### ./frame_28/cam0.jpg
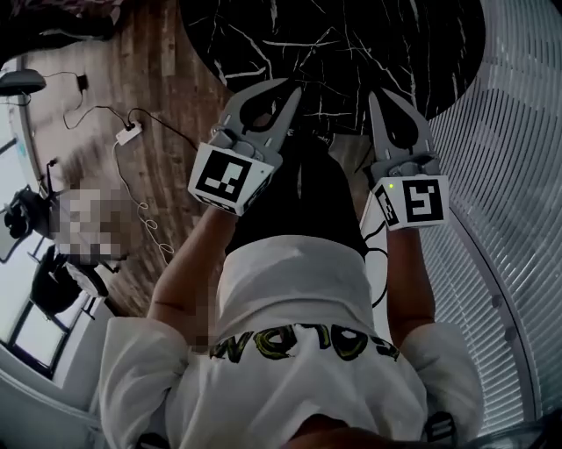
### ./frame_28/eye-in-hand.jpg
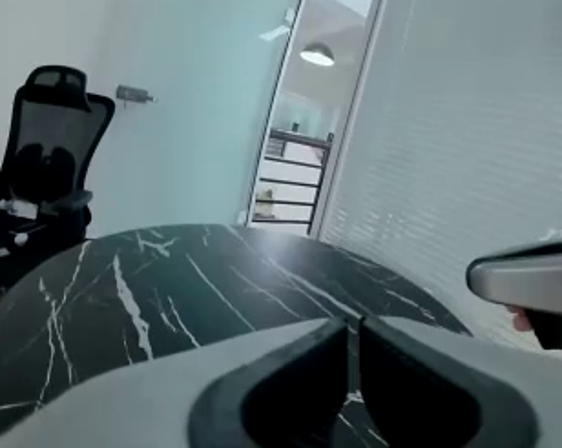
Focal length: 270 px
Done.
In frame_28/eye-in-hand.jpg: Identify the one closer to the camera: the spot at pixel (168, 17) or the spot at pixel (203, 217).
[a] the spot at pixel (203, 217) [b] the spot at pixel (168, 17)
b

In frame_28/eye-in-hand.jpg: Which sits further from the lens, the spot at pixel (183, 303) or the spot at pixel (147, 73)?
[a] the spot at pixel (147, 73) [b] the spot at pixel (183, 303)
a

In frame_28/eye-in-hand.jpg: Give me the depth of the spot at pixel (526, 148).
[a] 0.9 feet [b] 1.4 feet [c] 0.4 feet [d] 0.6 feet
b

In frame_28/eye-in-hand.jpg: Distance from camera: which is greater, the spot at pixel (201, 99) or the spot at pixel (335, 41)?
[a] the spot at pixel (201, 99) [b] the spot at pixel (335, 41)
b

